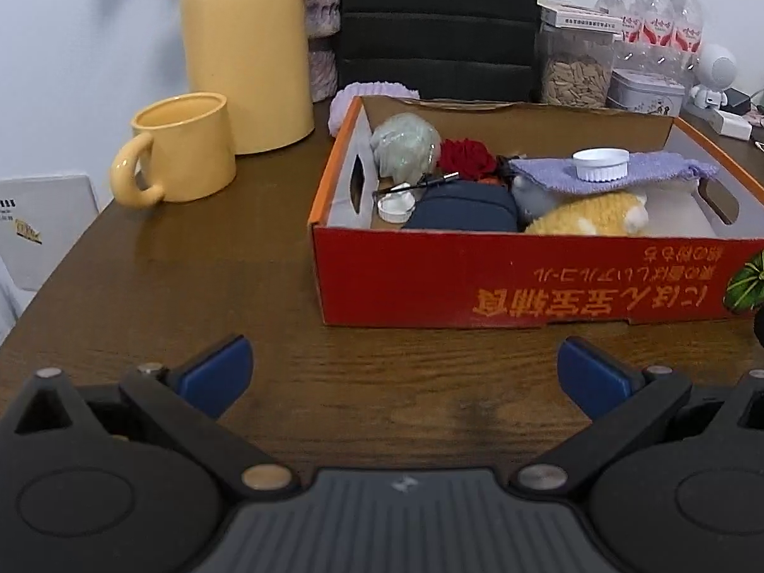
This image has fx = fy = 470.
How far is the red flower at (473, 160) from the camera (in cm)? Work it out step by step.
Physical size: about 5.0 cm
Edge pixels: (440, 156), (496, 163)
Apparent size = sqrt((496 - 440)^2 + (163 - 156)^2) = 56 px
Distance from the camera = focal length * physical size / apparent size = 470 * 5.0 / 56 = 42.0 cm
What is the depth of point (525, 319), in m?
0.26
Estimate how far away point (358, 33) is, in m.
0.57
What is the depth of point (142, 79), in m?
0.69
